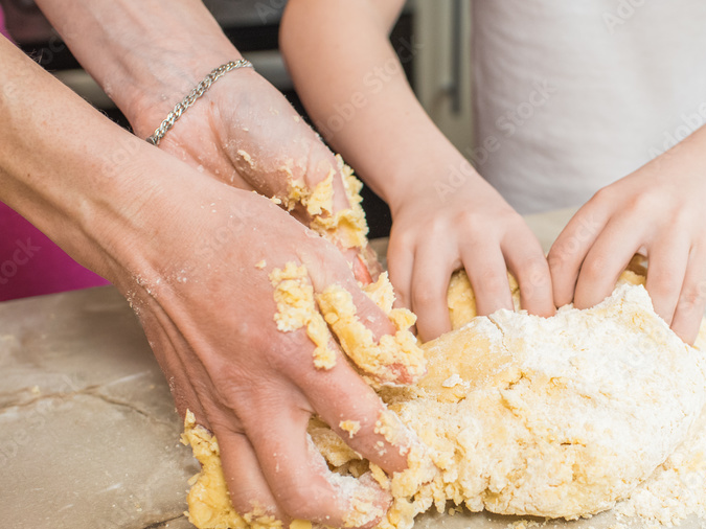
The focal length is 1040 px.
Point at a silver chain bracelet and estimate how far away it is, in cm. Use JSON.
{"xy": [195, 96], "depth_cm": 48.8}
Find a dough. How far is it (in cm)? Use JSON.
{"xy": [519, 415], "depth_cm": 44.1}
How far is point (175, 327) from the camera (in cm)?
41.5
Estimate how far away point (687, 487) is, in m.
0.449
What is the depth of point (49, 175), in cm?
41.5
